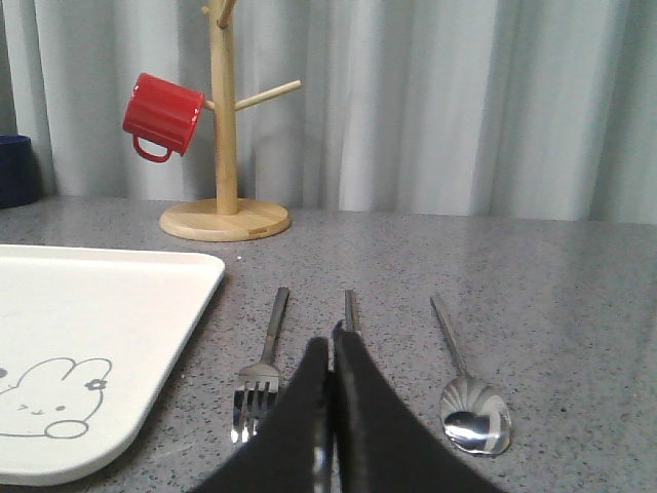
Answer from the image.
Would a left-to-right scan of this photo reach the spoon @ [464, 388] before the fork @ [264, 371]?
no
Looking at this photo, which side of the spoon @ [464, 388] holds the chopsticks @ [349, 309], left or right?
left
